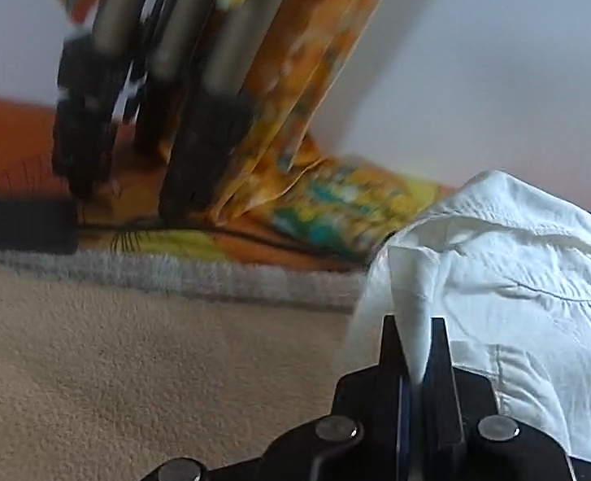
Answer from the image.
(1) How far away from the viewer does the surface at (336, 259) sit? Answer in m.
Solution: 0.239 m
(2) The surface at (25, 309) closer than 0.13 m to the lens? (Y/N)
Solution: N
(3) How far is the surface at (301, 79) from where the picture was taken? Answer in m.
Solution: 0.188 m
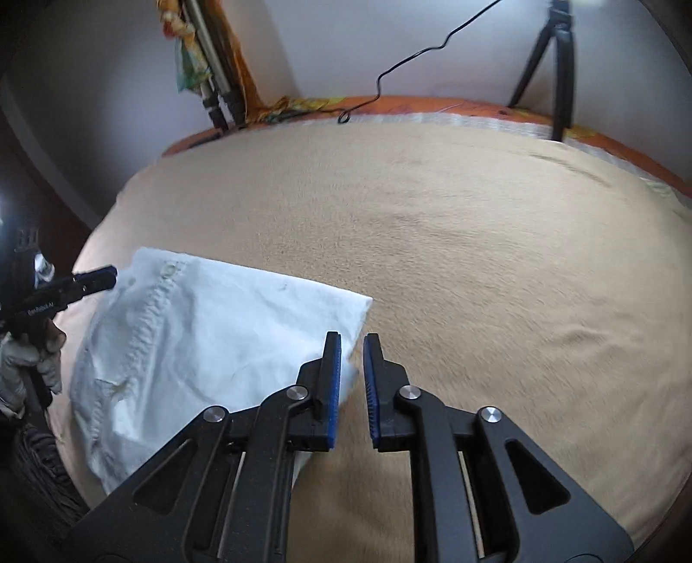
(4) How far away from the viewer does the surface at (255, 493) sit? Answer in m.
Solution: 0.039 m
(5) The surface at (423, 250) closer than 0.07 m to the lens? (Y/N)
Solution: N
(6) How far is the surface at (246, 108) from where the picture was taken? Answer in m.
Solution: 0.365 m
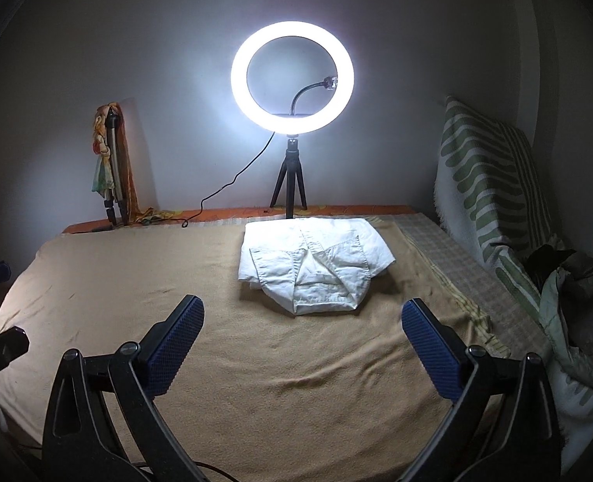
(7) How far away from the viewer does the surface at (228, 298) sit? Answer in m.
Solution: 0.319 m
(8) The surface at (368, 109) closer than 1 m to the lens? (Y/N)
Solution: Y
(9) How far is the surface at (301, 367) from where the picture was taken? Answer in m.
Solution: 0.232 m
